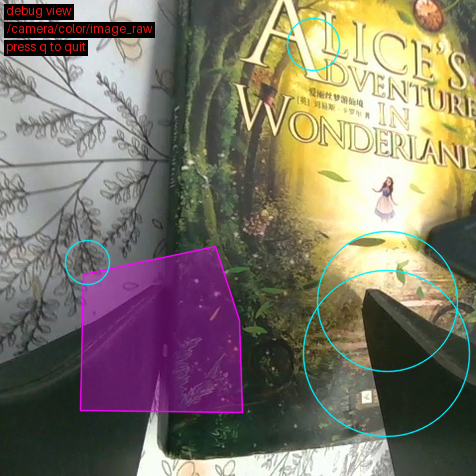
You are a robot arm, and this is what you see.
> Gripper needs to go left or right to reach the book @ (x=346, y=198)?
right
